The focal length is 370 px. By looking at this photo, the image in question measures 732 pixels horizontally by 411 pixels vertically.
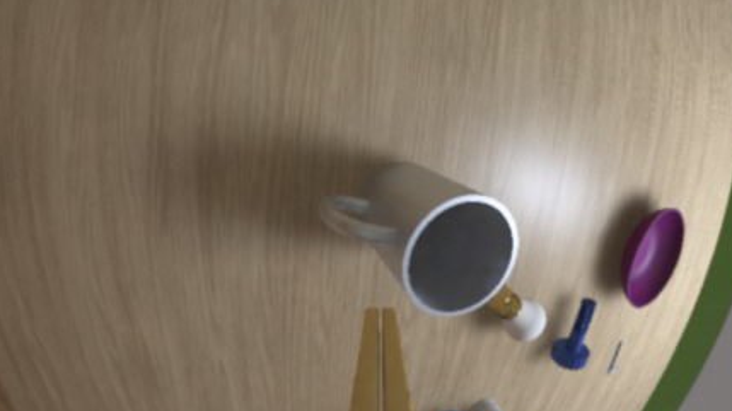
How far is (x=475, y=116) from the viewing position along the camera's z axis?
0.28 metres

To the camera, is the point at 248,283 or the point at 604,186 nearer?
the point at 248,283

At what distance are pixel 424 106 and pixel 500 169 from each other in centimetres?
9.0

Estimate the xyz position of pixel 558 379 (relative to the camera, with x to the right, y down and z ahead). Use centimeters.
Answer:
(26.6, 24.0, 42.1)

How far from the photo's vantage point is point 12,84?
176mm

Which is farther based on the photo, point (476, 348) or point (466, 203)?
point (476, 348)

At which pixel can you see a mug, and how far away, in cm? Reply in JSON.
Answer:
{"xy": [446, 248], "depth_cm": 26.3}

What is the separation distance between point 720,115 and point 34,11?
85.5 centimetres

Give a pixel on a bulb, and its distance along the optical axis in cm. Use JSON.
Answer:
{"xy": [517, 314], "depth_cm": 30.8}

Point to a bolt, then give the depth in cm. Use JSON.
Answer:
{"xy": [572, 348], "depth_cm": 36.1}

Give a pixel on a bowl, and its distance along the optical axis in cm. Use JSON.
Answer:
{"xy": [652, 256], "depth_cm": 39.8}

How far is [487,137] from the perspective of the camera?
11.33 inches

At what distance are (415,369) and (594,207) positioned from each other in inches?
10.07

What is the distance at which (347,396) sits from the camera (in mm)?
327

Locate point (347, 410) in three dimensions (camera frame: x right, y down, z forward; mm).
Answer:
(-20, 206, 332)

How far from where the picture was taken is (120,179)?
22.3cm

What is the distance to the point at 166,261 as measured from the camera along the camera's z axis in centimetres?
24.8

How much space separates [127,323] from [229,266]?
109mm

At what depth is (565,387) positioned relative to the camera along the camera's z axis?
0.43 meters

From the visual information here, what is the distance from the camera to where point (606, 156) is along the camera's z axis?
0.33 metres
